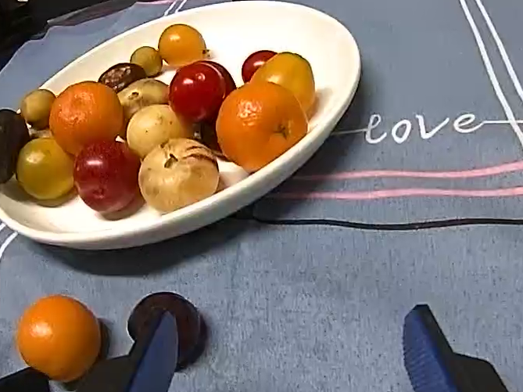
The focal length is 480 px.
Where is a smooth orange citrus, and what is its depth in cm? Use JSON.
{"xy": [262, 120], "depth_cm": 22.7}
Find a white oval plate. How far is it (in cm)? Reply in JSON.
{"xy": [236, 28], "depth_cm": 37.1}
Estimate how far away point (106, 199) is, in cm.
24.1
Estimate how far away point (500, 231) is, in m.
0.198
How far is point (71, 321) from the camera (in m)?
0.182
